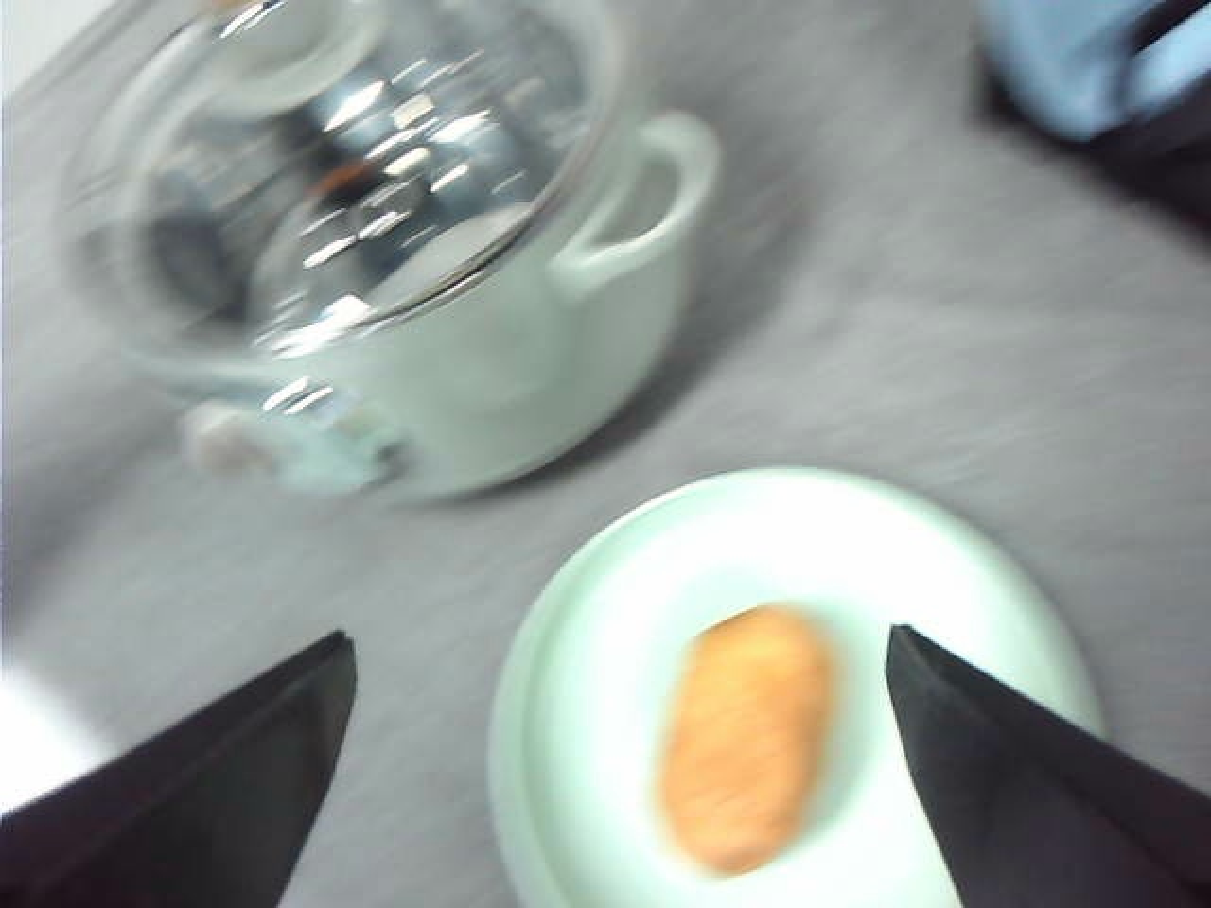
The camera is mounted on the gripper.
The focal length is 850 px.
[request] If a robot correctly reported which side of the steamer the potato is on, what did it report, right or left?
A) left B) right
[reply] B) right
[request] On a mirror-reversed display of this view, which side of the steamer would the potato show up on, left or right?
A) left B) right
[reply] A) left
